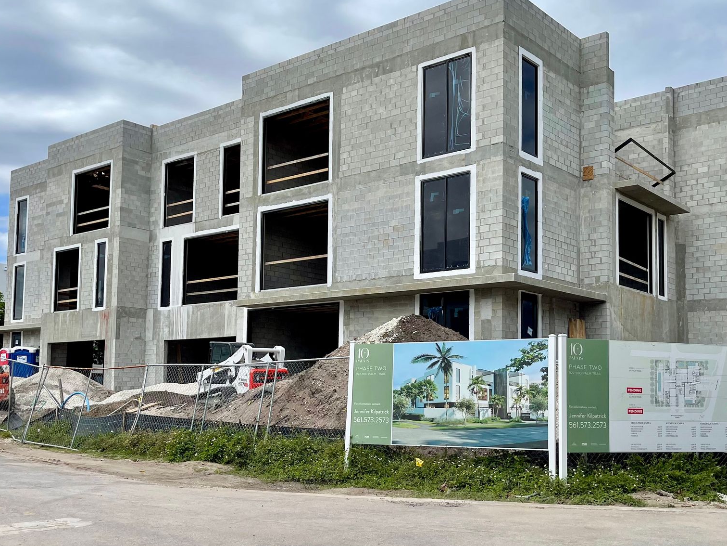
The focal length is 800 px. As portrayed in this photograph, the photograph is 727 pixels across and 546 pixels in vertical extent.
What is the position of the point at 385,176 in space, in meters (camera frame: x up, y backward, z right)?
(2.80, -23.23, 0.64)

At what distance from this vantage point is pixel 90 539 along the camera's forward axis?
8.37 meters

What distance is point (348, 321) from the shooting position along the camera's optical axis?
78.5 ft

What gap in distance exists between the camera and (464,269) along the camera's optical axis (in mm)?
20798

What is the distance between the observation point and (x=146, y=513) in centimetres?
997

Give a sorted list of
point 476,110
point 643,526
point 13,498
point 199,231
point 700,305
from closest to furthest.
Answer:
point 643,526, point 13,498, point 476,110, point 700,305, point 199,231

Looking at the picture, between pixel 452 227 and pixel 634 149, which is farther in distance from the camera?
pixel 634 149

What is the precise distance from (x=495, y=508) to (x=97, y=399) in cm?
1983

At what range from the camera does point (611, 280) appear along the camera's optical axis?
882 inches

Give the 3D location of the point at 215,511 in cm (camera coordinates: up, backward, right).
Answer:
(-305, -1027, -189)

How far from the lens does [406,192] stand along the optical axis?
22606 millimetres

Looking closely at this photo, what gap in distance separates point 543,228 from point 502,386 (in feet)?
34.4

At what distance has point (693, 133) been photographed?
87.8ft

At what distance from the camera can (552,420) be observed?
11.5m

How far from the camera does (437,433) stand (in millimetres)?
12403

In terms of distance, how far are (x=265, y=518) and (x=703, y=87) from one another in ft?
76.5

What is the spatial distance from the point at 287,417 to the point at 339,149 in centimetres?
999

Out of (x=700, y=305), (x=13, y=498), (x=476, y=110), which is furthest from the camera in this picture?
(x=700, y=305)

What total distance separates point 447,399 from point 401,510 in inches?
93.1

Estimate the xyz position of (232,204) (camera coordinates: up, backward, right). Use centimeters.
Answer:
(269, -3164, -512)

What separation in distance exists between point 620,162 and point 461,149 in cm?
801

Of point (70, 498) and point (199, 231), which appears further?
point (199, 231)

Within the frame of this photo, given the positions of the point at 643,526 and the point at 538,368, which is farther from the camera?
the point at 538,368
